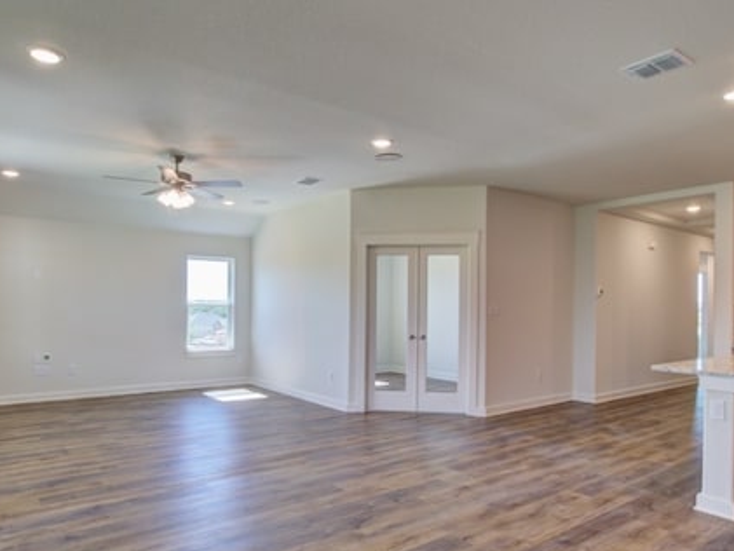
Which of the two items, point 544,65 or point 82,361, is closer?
point 544,65

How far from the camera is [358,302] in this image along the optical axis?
6.61m

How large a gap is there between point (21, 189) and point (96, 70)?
4.04 metres

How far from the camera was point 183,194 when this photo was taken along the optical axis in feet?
16.6

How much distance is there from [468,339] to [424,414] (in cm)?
102

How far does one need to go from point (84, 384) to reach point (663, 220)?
8612 mm

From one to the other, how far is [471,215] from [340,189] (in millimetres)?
1568

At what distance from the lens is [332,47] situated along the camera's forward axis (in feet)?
9.93

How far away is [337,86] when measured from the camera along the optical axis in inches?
139

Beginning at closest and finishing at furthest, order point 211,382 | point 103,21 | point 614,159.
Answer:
point 103,21 < point 614,159 < point 211,382

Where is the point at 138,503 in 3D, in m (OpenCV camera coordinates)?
(-1.51, 1.51, 3.50)

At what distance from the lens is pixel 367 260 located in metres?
6.64

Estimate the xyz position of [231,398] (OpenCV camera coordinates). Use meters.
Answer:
(-1.87, 1.69, 7.38)

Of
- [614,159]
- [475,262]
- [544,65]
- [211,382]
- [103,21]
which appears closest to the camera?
[103,21]

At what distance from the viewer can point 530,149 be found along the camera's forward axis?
493 centimetres

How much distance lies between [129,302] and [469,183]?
4.98 meters

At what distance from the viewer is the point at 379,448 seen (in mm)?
4898

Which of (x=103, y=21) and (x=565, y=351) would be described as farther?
(x=565, y=351)

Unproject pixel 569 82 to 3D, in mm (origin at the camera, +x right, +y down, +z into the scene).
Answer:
(1222, -1160, 3479)

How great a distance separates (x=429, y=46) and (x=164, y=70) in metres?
1.55

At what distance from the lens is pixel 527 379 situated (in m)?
6.90

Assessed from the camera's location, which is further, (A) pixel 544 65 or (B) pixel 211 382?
(B) pixel 211 382

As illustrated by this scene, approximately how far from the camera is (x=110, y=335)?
757 centimetres
